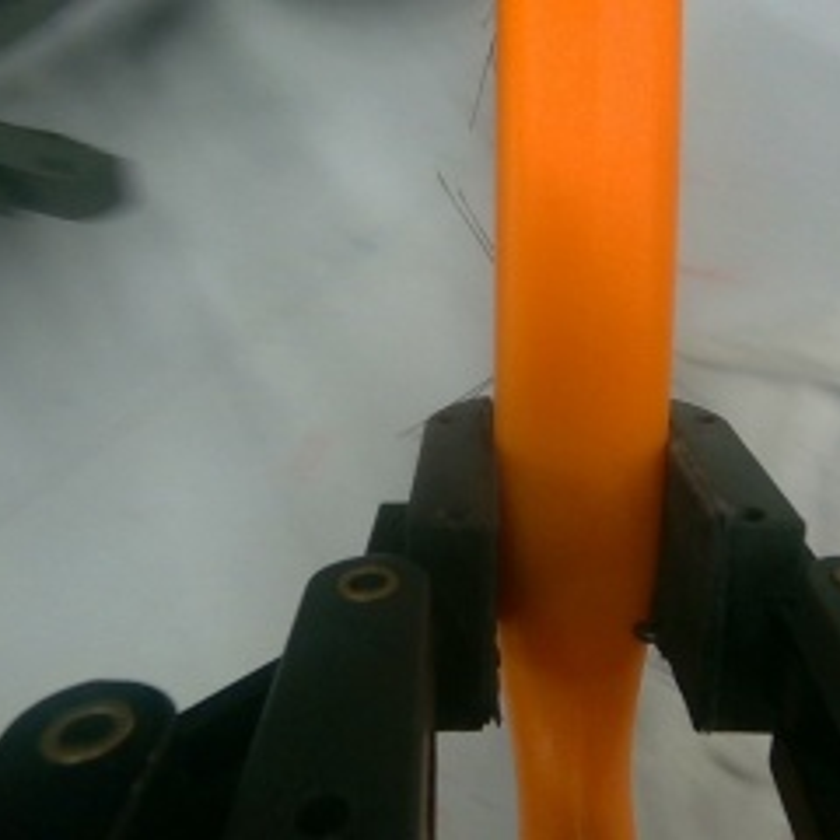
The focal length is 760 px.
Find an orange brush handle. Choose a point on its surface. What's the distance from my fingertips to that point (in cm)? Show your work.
Where the fingertips would meet: at (563, 463), depth ≈ 11.2 cm
Orange brush handle: at (589, 50), depth ≈ 8.3 cm
Forward = object depth - fingertip depth = 8.3 - 11.2 = -2.9 cm
Right of the fingertips ≈ 0.1 cm
Down from the fingertips ≈ -4.7 cm
Straight-line distance = sqrt(forward^2 + right^2 + down^2) = sqrt((-2.9)^2 + 0.1^2 + (-4.7)^2) = 5.5 cm
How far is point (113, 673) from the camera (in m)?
0.191
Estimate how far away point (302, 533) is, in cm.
18.3
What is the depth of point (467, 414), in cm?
11.1
